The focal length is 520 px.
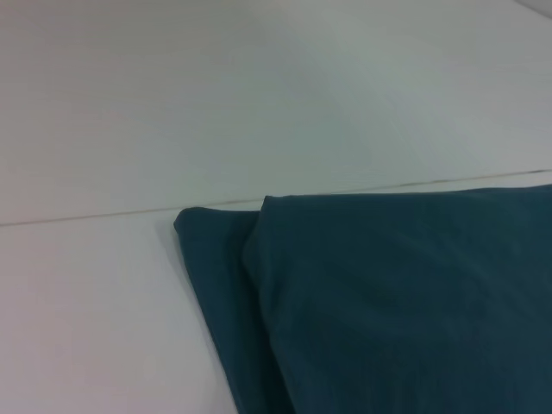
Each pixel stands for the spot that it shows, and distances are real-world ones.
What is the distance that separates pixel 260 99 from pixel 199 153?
0.380ft

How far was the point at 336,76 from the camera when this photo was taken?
21.93 inches

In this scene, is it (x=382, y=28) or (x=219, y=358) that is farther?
(x=382, y=28)

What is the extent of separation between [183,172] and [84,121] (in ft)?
0.311

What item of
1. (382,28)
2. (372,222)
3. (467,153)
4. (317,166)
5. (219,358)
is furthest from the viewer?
(382,28)

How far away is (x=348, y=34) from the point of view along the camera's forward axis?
0.672 meters

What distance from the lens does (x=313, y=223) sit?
33.7 centimetres

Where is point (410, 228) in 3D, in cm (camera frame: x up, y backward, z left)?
(-1.3, -35.6, -9.4)

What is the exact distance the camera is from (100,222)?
12.30 inches

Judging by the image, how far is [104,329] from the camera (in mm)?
253

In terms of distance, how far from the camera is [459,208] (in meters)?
0.385

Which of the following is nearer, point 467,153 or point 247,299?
point 247,299

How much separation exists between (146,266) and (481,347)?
0.186 metres

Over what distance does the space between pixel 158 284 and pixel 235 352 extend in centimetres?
6.0

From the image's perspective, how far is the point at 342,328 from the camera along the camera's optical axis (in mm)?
274

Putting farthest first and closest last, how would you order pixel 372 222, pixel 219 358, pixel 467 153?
1. pixel 467 153
2. pixel 372 222
3. pixel 219 358

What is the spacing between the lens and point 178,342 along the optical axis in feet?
0.835

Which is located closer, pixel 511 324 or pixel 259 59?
pixel 511 324

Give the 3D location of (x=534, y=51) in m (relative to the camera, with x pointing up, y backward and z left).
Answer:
(0.229, -0.762, -0.379)

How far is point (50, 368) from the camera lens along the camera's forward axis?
23.3cm

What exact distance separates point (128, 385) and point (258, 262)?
10.1 cm

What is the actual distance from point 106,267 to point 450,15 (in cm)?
75.6

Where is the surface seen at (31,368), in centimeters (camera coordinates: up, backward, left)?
(-6.9, -23.1, 10.4)
